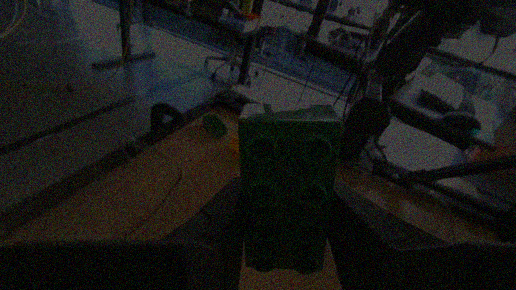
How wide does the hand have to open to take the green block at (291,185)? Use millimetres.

31

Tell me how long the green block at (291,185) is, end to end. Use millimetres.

63

